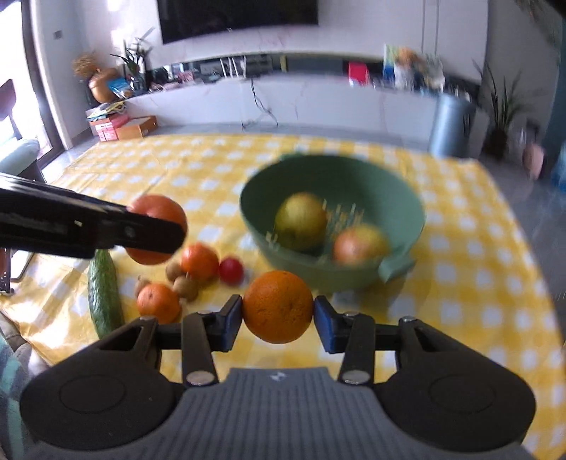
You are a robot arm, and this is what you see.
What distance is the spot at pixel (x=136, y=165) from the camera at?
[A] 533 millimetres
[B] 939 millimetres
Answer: A
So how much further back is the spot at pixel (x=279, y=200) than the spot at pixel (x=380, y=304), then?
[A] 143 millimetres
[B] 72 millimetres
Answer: B
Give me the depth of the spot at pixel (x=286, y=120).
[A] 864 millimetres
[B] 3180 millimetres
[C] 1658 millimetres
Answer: C
